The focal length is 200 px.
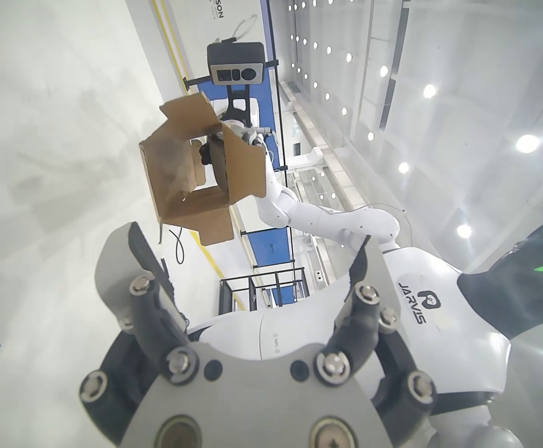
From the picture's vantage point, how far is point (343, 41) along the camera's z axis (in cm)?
464.0

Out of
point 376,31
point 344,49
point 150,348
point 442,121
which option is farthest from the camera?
point 344,49

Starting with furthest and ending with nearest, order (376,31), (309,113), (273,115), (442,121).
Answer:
(309,113)
(376,31)
(442,121)
(273,115)

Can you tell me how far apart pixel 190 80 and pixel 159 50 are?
0.573 meters

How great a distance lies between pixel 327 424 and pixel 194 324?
197.9 centimetres

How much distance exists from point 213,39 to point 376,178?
4460mm

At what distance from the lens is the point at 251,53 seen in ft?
0.739

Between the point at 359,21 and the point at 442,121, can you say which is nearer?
the point at 442,121

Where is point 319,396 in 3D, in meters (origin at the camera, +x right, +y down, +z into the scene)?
(0.015, 0.043, 0.049)

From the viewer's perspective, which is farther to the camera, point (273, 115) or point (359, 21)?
point (359, 21)

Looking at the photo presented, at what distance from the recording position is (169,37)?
2122 mm

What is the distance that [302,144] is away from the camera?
20.780 ft

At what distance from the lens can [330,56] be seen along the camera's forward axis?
17.040 ft

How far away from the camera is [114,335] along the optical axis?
0.263 metres

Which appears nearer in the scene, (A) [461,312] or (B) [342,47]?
(A) [461,312]

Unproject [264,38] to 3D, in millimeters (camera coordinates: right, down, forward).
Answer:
(63, -2162, 2208)

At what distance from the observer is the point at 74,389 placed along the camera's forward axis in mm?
191

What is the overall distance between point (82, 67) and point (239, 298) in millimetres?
3143

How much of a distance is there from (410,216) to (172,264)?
16.079 feet

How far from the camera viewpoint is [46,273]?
19.0 cm

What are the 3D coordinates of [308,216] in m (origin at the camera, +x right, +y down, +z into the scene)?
(0.139, -0.033, 0.578)

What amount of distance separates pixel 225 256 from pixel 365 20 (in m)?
5.591

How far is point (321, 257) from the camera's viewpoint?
18.393 feet
